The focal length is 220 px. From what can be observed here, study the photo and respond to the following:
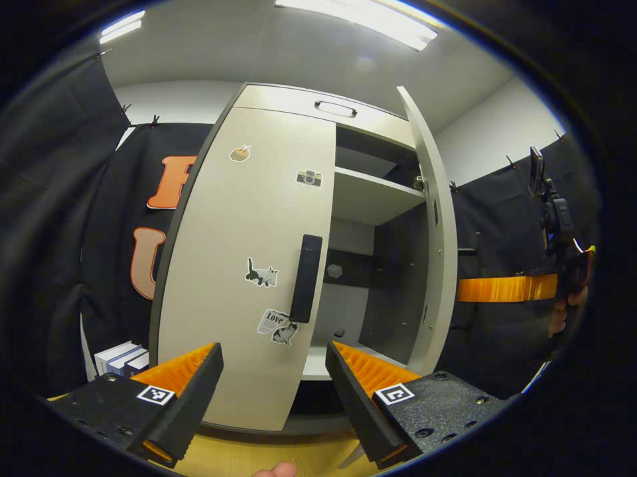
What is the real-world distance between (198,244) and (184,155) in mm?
745

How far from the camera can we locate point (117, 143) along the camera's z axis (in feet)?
2.03

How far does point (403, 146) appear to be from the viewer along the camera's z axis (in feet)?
1.65

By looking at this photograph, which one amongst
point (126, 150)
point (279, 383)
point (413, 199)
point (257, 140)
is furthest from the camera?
point (126, 150)

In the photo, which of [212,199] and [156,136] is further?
[156,136]

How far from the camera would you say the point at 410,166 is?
1.754 feet

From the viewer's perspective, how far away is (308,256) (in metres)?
0.31

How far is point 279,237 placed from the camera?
1.124 ft

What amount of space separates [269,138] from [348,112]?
0.25m

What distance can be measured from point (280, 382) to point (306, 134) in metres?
0.56

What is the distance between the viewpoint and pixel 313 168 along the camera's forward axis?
393 millimetres

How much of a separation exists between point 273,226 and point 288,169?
134 mm

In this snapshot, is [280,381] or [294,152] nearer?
[280,381]

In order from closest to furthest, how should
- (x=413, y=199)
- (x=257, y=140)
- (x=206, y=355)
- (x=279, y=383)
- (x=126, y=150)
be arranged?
(x=206, y=355) → (x=279, y=383) → (x=257, y=140) → (x=413, y=199) → (x=126, y=150)

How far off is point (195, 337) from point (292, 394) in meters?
0.21

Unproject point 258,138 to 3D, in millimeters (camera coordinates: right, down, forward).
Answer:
(-115, -238, 384)

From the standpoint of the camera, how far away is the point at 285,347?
1.005 ft

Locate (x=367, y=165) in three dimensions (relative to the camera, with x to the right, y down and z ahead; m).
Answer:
(0.167, -0.266, 0.642)

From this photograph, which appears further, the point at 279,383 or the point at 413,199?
the point at 413,199

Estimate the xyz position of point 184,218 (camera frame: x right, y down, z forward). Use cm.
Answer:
(-22.3, -4.1, 30.6)

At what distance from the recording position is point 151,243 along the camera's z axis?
0.63m

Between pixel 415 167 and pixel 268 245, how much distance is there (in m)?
0.46

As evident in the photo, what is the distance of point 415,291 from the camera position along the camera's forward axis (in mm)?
460
